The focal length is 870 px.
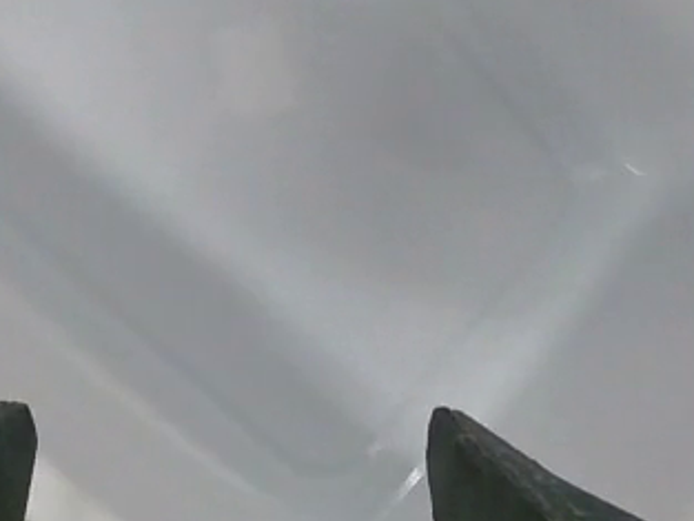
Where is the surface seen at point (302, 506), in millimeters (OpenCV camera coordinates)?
(-20, 111, 384)

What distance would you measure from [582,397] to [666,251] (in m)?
0.07

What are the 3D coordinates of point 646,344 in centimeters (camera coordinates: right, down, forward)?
(11.9, 3.4, 35.7)

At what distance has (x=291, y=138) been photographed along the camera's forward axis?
1.269ft

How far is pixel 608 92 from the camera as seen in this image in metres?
0.42

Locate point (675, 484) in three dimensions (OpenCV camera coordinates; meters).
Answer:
(0.111, 0.076, 0.300)

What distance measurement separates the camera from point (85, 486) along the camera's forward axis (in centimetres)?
21.7

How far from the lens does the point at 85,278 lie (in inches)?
14.01

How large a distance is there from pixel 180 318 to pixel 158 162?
2.63 inches

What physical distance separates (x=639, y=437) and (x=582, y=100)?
0.17m

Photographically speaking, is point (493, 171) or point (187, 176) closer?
point (187, 176)

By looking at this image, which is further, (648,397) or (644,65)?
(644,65)

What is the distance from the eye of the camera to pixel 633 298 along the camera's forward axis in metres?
0.38

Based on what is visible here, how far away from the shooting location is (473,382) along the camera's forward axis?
412mm

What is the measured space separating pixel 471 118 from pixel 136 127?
155 millimetres

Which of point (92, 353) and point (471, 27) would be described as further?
point (471, 27)

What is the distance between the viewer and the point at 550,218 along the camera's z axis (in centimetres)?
42.7

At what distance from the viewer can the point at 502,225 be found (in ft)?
1.38

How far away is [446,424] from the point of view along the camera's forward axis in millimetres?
143

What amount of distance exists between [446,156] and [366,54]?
0.06m

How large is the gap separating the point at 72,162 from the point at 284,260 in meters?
0.10
